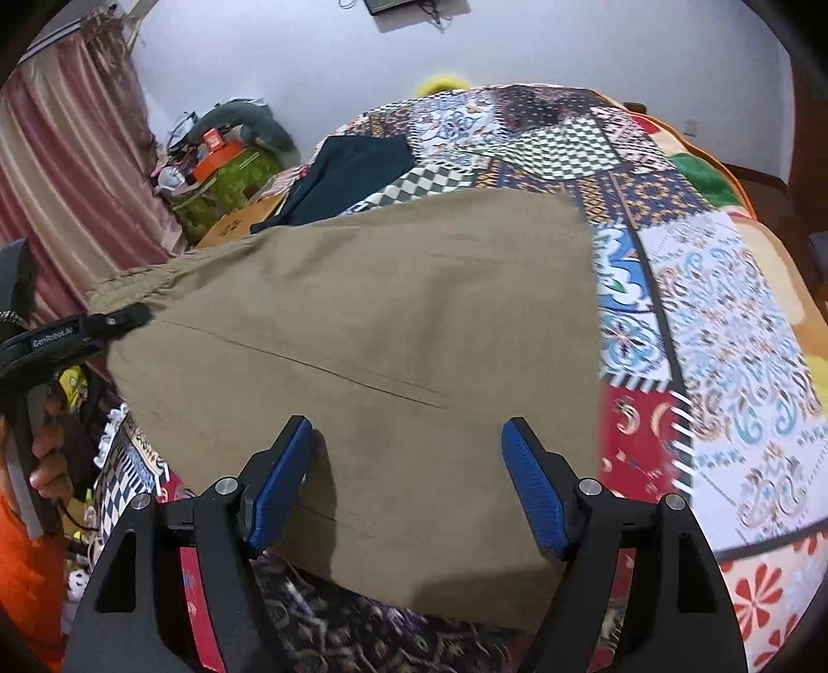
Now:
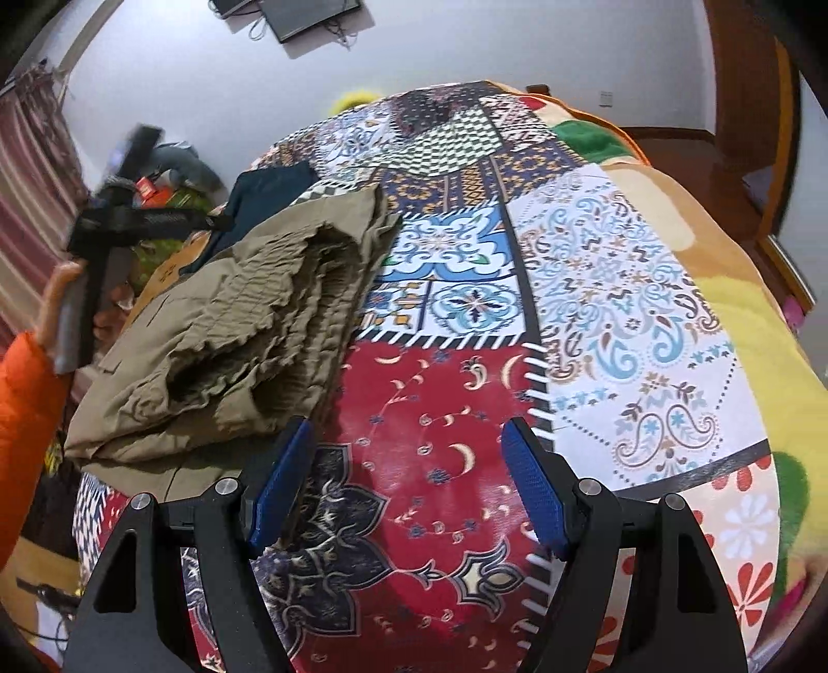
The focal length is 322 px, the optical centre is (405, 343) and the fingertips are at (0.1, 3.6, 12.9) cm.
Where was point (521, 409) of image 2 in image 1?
[667, 460]
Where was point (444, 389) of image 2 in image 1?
[601, 427]
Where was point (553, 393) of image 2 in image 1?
[697, 448]
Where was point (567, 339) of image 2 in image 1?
[707, 395]
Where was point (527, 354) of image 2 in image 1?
[674, 403]
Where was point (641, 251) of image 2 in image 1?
[767, 320]
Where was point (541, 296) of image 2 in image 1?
[680, 343]
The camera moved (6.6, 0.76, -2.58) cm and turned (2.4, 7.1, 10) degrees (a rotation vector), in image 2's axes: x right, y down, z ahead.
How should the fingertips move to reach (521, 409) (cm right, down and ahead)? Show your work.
In image 1: (667, 460)
Lens distortion: too large to triangulate
Depth ≈ 15.0 cm
Right of the camera ≈ 5.8 cm
Down from the camera ≈ 3.3 cm
Offset = (right, down, depth) - fingertips = (5.8, 3.3, 15.0) - (0.1, 3.6, 12.9) = (5.7, -0.3, 2.1) cm
Between the fingers? no
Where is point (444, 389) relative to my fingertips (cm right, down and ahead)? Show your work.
In image 1: (601, 427)
Lens distortion: too large to triangulate
Depth ≈ 16.9 cm
Right of the camera = (x - centre x) × depth / focal length = (444 - 405) × 16.9 / 322 = 2.0 cm
Down from the camera = (y - centre y) × depth / focal length = (389 - 343) × 16.9 / 322 = 2.4 cm
Offset = (right, down, depth) - fingertips = (2.0, 2.4, 16.9) - (0.1, 3.6, 12.9) = (1.9, -1.2, 4.0) cm
Between the fingers? no
